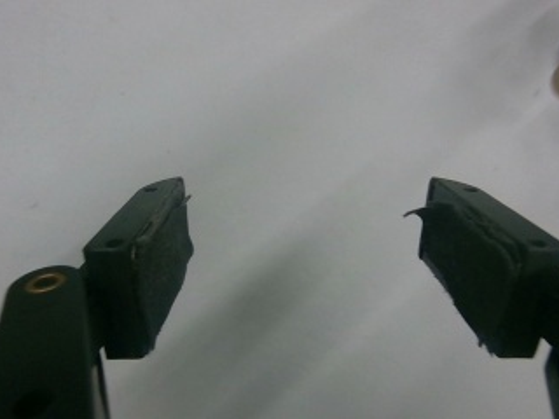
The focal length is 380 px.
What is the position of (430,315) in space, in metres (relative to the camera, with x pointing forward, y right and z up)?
(0.151, 0.060, -0.042)

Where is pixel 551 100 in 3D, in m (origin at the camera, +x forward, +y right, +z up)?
(0.199, 0.143, 0.057)

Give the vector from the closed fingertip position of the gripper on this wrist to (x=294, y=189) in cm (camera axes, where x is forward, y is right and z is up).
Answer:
(4.9, -0.3, 1.1)

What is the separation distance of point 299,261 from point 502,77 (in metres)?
0.149

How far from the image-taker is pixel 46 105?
15.9 cm

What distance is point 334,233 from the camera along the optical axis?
157 millimetres

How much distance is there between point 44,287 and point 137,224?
2.0 cm

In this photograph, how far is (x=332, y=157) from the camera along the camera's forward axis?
169 mm

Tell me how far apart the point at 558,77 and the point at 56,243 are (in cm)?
22.1

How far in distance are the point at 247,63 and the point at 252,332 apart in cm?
12.1

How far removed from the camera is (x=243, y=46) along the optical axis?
0.183 m

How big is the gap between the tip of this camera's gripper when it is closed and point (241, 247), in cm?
4.7

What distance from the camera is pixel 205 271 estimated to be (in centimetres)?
14.4

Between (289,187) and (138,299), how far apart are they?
0.097m

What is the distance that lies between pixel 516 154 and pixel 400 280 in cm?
9.1

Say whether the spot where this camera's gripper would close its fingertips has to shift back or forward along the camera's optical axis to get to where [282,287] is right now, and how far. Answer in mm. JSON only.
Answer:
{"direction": "forward", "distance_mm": 35}

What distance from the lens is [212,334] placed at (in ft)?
0.449

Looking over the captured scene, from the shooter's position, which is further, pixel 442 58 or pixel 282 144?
pixel 442 58

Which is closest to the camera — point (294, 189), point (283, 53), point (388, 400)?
point (388, 400)

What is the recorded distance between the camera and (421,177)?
0.563 ft

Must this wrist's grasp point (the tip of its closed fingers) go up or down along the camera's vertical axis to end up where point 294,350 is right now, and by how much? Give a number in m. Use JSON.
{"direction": "down", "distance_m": 0.050}

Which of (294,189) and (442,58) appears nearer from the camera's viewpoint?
(294,189)

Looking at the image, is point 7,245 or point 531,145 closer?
point 7,245

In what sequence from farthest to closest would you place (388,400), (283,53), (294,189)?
(283,53) > (294,189) > (388,400)

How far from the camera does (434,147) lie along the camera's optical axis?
0.584 ft

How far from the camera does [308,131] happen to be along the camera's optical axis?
0.562 ft

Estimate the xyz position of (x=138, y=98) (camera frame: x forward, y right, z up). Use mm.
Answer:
(166, -62, 49)
